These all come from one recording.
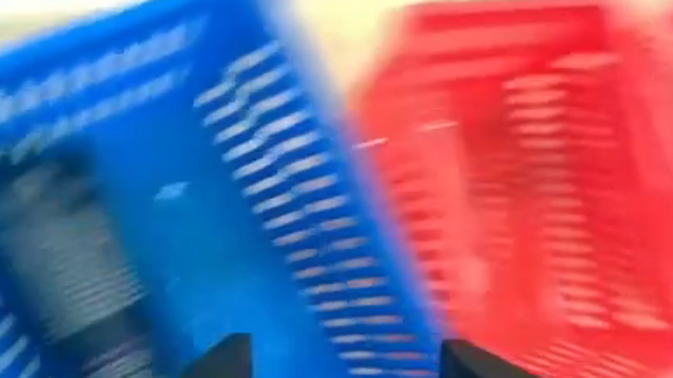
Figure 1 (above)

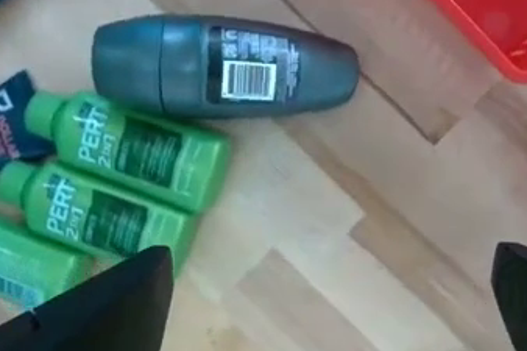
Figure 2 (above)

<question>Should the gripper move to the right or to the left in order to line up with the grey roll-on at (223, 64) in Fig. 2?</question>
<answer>left</answer>
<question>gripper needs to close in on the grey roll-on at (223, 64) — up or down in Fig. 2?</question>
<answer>up</answer>
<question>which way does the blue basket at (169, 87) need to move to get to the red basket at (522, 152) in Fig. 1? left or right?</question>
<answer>right</answer>
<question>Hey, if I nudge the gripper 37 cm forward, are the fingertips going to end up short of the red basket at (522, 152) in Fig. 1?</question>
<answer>no</answer>
